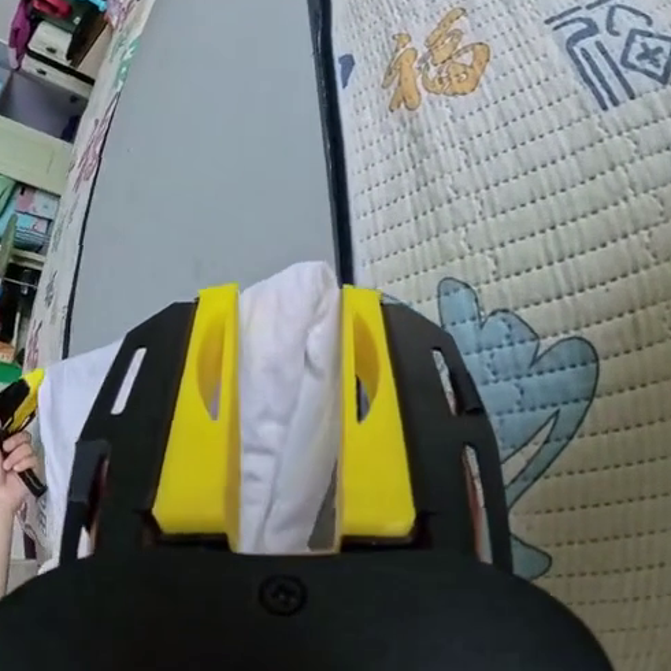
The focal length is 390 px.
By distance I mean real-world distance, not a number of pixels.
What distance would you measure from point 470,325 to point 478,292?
0.022m

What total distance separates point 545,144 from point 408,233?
0.116 metres

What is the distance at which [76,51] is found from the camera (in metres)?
1.887

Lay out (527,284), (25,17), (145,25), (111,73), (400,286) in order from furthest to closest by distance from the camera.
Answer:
(25,17) > (111,73) > (145,25) > (400,286) > (527,284)

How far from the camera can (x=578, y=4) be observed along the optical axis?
0.198 meters

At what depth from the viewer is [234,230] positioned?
1.131ft

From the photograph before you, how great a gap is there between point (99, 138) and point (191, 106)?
725mm

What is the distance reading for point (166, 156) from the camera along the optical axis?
490mm

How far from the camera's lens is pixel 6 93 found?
252.1cm

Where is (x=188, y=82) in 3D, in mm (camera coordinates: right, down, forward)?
(-227, -401, 504)

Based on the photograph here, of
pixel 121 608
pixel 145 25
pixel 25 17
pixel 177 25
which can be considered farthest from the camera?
pixel 25 17

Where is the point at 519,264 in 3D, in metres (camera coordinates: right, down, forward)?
(0.117, -0.042, 0.229)

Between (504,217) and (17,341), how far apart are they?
4450mm

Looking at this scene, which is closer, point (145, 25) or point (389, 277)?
point (389, 277)

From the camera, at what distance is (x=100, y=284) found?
0.582m

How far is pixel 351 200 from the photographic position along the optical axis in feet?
1.016

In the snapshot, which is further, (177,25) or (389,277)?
(177,25)

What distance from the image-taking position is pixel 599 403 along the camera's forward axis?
0.198 m

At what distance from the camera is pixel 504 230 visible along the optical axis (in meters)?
0.235

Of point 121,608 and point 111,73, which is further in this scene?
point 111,73

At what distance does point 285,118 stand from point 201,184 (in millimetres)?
131

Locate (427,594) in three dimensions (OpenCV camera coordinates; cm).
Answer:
(1.4, 3.8, 5.0)

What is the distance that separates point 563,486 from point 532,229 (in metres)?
0.157
